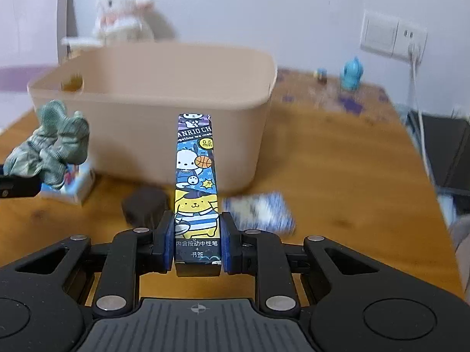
Can you estimate how wide the long Sanrio box near (196, 210) actually is? (Unit: cm)

2.0 centimeters

The long Sanrio box near (196, 210) or the blue figurine near (352, 71), which one's closer?

The long Sanrio box

How far from the camera would you say the beige bin near (136, 88) is? (Unit: cm)

47.3 centimeters

